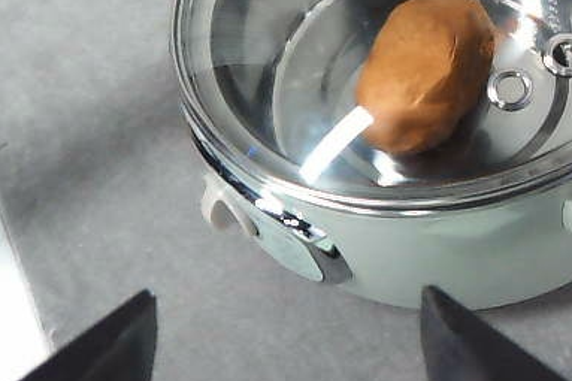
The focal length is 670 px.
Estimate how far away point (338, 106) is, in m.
0.398
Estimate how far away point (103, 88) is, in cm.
51.4
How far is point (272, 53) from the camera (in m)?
0.397
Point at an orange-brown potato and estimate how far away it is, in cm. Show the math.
Position in the image: (427, 64)
Edge pixels: (373, 46), (478, 98)
Size in pixels = sqrt((478 - 373)^2 + (98 - 46)^2) = 117 px
Real size ≈ 5.9 cm
Distance from the camera = focal length * real size / size in pixels = 670 * 5.9 / 117 = 33.8 cm
